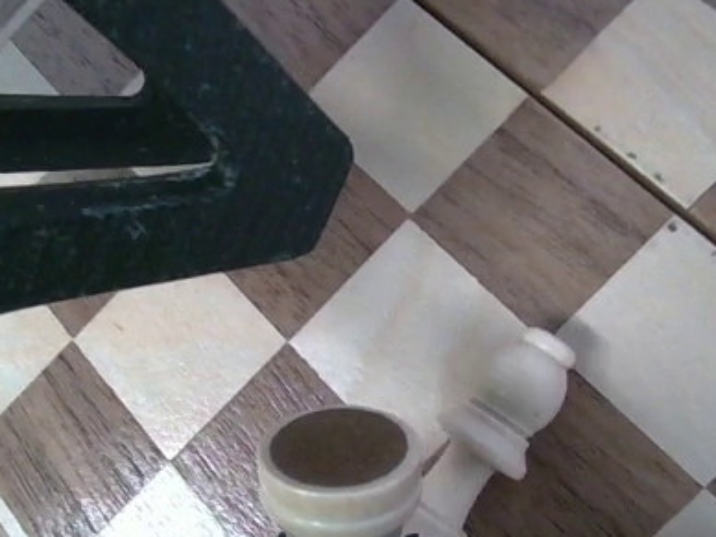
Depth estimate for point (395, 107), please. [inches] 5.1in.
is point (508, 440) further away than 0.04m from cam Yes.
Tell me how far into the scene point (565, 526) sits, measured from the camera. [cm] 10.6cm.
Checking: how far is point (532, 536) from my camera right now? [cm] 10.7cm.
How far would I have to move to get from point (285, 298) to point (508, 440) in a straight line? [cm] 4.5cm.
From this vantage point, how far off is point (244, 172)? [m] 0.076m.
